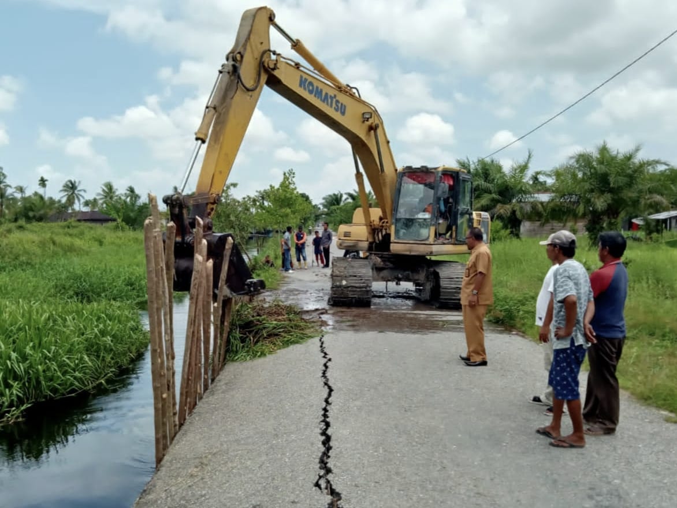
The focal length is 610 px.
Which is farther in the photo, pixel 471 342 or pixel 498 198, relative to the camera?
pixel 498 198

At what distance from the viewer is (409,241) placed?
1214 cm

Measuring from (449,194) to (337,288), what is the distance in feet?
9.88

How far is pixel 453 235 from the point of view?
12.5 meters

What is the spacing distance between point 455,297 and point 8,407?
26.5ft

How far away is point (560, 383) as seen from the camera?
455 centimetres

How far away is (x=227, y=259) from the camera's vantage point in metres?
6.58

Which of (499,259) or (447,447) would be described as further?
(499,259)

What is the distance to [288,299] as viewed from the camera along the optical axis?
522 inches

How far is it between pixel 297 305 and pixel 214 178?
4739 mm

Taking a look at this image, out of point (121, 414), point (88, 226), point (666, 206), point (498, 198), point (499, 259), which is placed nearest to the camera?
point (121, 414)

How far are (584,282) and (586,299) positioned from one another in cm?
13

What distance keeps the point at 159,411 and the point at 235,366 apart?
2.71 metres

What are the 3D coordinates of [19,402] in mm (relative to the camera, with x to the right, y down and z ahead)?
(-3726, 1736, 7113)

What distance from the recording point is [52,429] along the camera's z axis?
21.9 feet

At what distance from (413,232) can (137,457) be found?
7584 millimetres

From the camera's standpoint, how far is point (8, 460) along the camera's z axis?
19.4 feet

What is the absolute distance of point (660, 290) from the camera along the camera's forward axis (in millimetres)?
11562

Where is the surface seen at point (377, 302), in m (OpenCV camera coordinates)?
(0.86, 1.07, 13.50)

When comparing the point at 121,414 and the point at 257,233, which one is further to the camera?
the point at 257,233

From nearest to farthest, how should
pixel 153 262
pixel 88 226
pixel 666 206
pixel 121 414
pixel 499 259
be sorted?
1. pixel 153 262
2. pixel 121 414
3. pixel 499 259
4. pixel 666 206
5. pixel 88 226

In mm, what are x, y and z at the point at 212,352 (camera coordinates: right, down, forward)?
(-1529, 1198, 7414)

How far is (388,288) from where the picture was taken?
1655 cm
